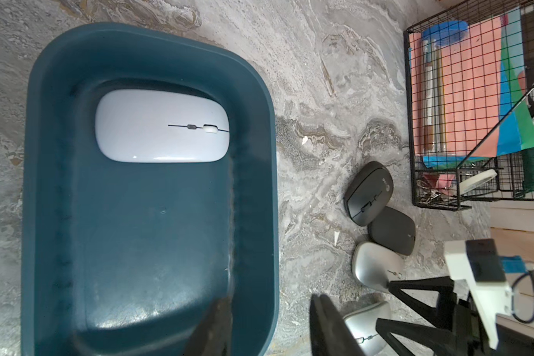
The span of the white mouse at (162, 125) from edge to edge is 5.6 centimeters.
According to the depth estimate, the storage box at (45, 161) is 15.9 centimeters from the camera.
